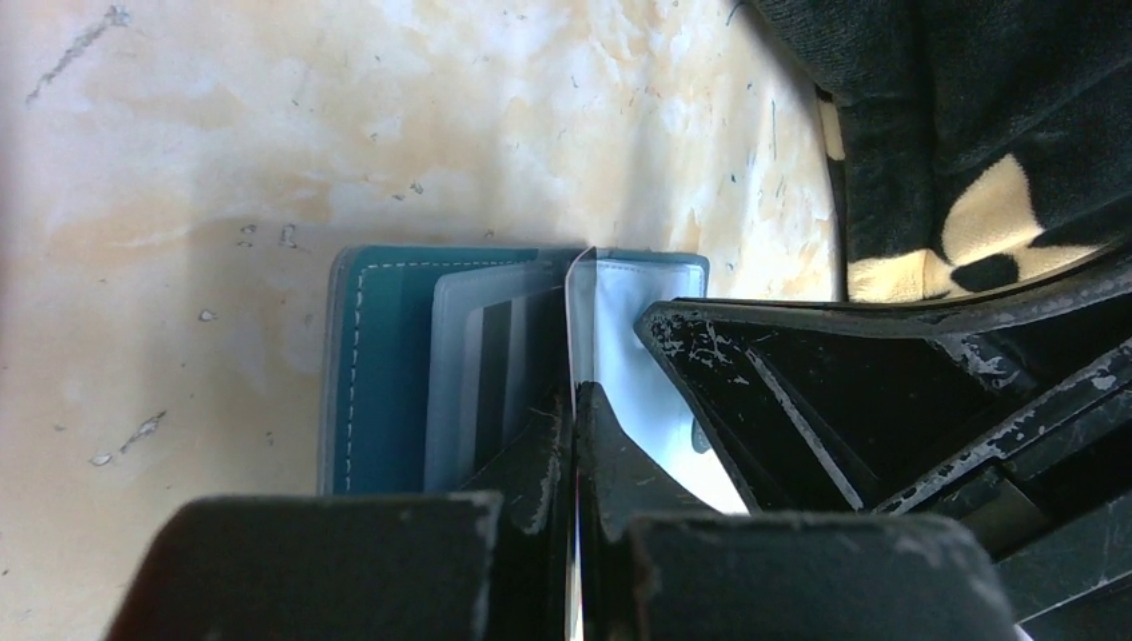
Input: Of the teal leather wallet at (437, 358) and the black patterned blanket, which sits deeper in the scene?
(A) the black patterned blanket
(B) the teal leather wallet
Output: (A)
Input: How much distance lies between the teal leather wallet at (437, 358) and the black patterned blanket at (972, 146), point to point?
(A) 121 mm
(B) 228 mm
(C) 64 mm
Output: (B)
